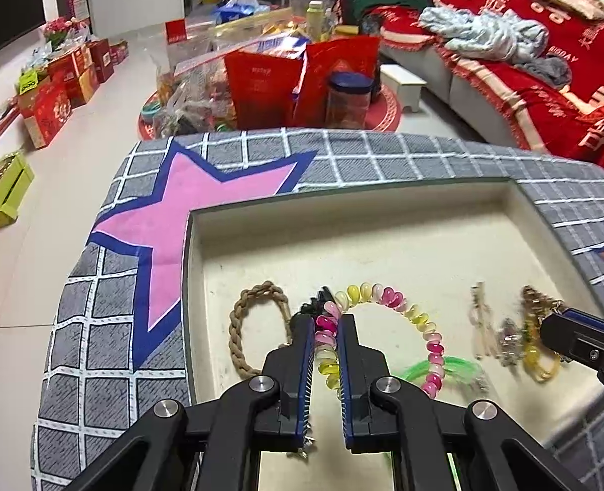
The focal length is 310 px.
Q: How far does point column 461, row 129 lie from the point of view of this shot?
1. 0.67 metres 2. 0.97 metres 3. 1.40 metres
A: 3.
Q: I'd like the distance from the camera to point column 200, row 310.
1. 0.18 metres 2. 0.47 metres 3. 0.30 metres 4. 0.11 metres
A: 1.
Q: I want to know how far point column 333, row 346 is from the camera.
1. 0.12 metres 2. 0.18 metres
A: 1.
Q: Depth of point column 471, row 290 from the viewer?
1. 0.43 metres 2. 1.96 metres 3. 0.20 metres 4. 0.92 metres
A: 3.
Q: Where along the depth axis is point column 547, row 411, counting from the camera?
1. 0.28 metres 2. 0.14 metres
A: 2.
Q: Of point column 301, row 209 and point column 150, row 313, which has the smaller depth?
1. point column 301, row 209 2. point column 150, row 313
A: 2.
